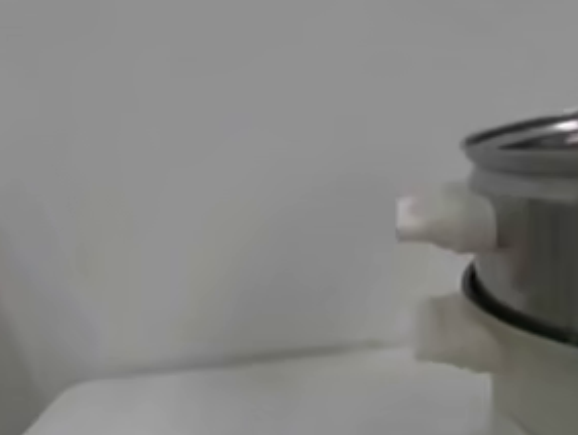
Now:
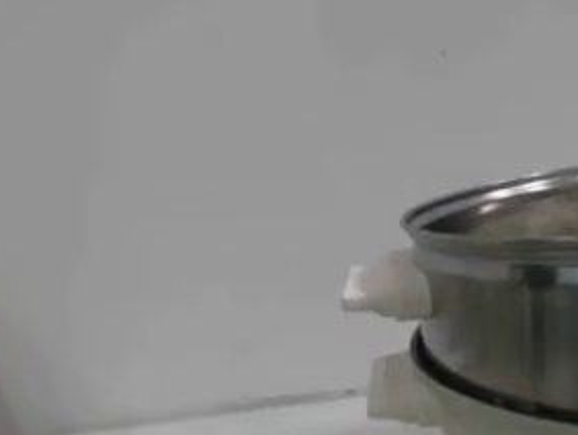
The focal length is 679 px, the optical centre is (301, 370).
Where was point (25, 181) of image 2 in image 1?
[38, 110]
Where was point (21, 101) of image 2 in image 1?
[35, 22]
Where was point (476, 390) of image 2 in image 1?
[545, 329]
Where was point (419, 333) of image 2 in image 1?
[472, 271]
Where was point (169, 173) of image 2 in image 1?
[191, 104]
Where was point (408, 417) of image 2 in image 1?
[461, 360]
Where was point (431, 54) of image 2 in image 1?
out of view
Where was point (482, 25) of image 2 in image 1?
out of view
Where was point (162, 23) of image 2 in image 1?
out of view
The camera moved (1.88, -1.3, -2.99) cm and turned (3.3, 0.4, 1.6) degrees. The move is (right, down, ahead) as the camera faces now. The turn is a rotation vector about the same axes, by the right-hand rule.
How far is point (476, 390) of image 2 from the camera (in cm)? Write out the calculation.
Same point in image 1: (545, 329)
Lens distortion: small
With the camera's turn undone = (545, 329) rotated by (-3.3, -0.4, -1.6) degrees = (538, 362)
Disparity in x = 538 - 476 = 62 px
Pixels from centre = 538 - 301 = 237 px
Depth = (focal length * move right - pixels from centre * move ahead) / disparity = (679 * 1.88 - 237 * (-2.99)) / 62 = (1276.52 - (-708.63)) / 62 = 1985.15 / 62 = 32.0 cm
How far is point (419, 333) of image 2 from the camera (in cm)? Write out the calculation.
Same point in image 1: (472, 271)
Lens distortion: small
With the camera's turn undone = (472, 271) rotated by (-3.3, -0.4, -1.6) degrees = (464, 306)
Disparity in x = 464 - 419 = 45 px
Pixels from centre = 464 - 301 = 163 px
Depth = (focal length * move right - pixels from centre * move ahead) / disparity = (679 * 1.88 - 163 * (-2.99)) / 45 = (1276.52 - (-487.37)) / 45 = 1763.89 / 45 = 39.2 cm
